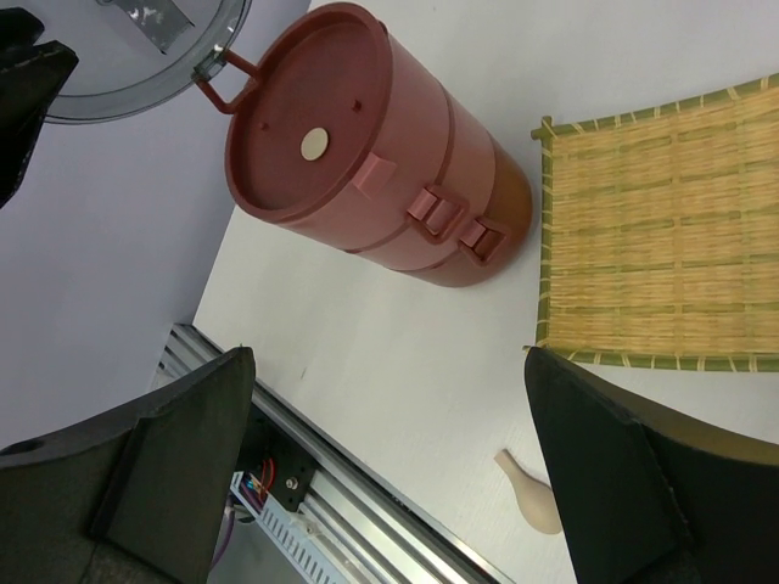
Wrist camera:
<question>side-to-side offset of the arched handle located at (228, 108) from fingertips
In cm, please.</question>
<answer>11.4cm left</answer>
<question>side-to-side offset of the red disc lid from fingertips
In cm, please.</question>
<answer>5.5cm left</answer>
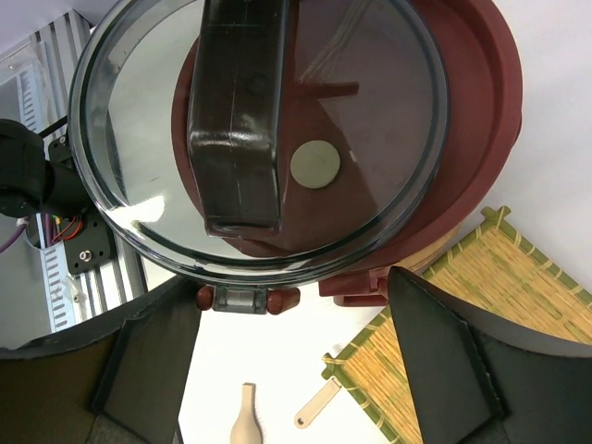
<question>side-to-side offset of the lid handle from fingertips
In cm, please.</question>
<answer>1.5cm left</answer>
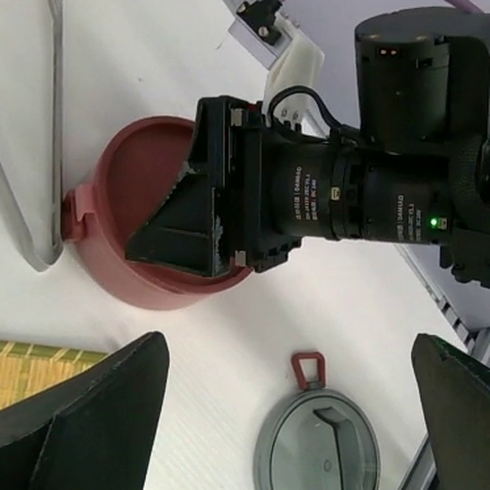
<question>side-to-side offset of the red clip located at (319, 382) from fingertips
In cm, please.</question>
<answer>2.0cm right</answer>
